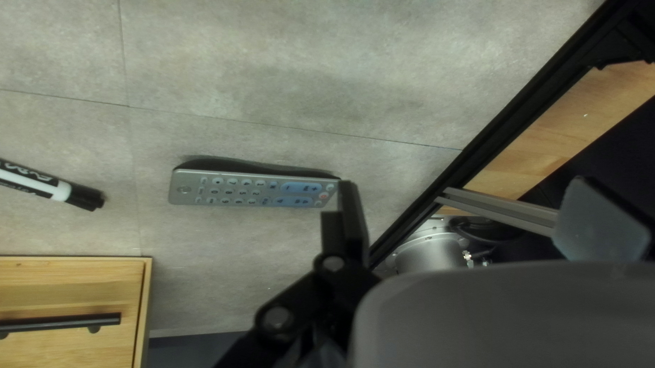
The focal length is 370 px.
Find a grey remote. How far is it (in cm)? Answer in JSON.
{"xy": [246, 188], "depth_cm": 32.1}
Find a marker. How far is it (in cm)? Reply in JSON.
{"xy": [24, 179], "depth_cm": 28.4}
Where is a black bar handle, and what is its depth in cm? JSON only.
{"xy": [92, 321], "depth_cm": 36.0}
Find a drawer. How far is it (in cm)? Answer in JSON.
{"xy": [55, 288], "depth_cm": 38.9}
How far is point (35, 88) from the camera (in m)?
0.24
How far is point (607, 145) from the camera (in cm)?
38.7
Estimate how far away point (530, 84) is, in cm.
30.4
